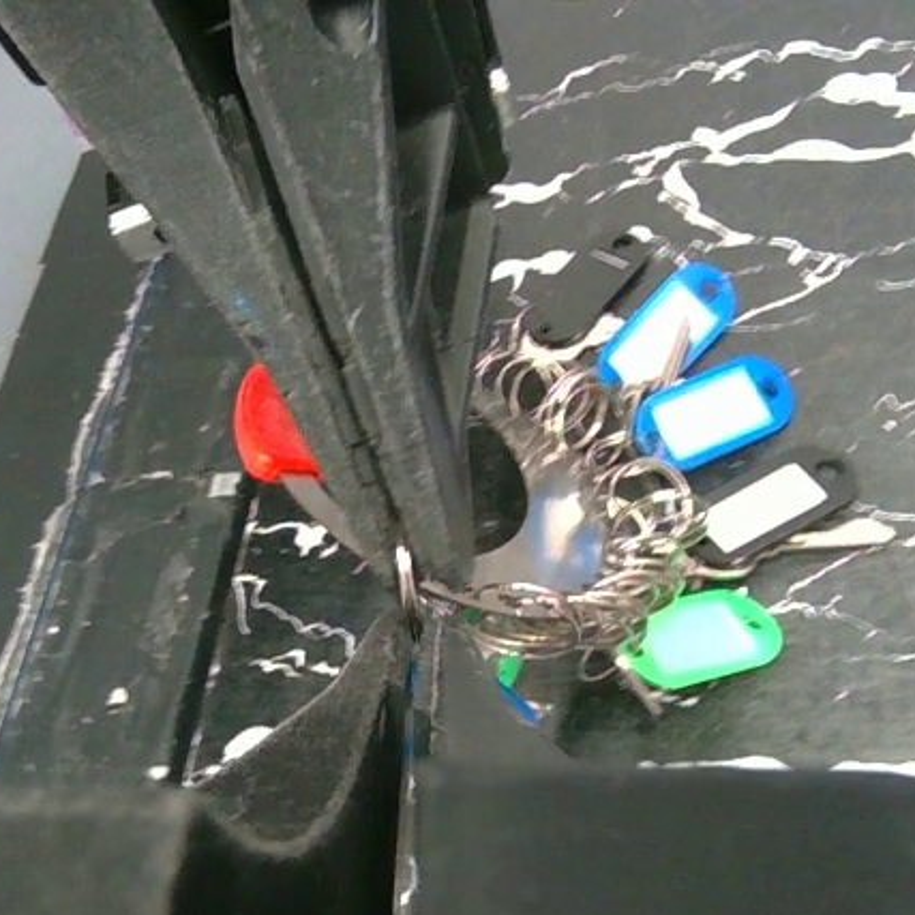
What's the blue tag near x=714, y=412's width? 0.022 meters
